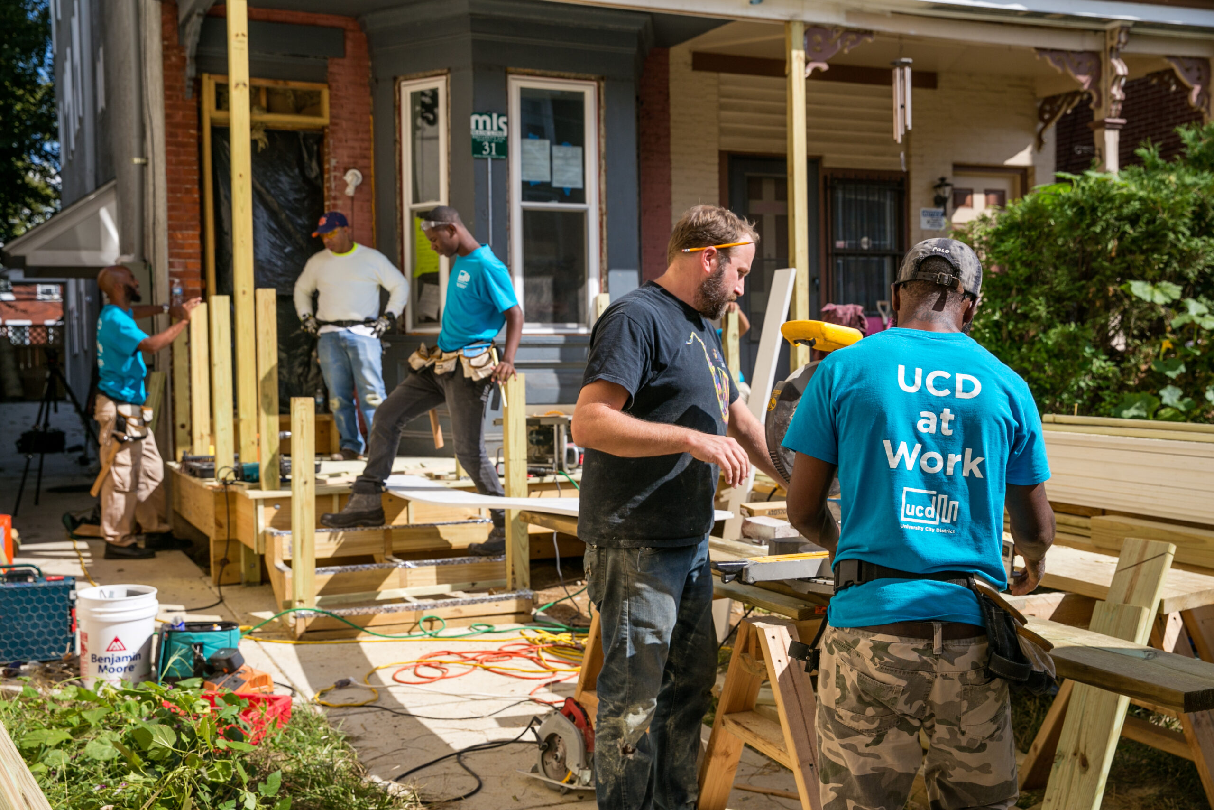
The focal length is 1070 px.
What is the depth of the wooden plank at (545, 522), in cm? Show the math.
Opposite edges: (520, 518), (577, 526)
True size ≈ 30.5 cm
Size in the image = sqrt((577 - 520)^2 + (526 - 518)^2) = 58 px
Depth = focal length * true size / size in the image = 1070 * 30.5 / 58 = 562.7 cm
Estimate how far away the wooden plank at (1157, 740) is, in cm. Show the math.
Opposite edges: (1123, 726), (1191, 751)
True size ≈ 25.0 cm
Size in the image = sqrt((1191 - 1123)^2 + (751 - 726)^2) = 72 px
Depth = focal length * true size / size in the image = 1070 * 25.0 / 72 = 371.5 cm
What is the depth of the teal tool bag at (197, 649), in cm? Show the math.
Opposite edges: (159, 647), (237, 647)
True size ≈ 36.7 cm
Size in the image = 237 - 159 = 78 px
Depth = focal length * true size / size in the image = 1070 * 36.7 / 78 = 503.4 cm
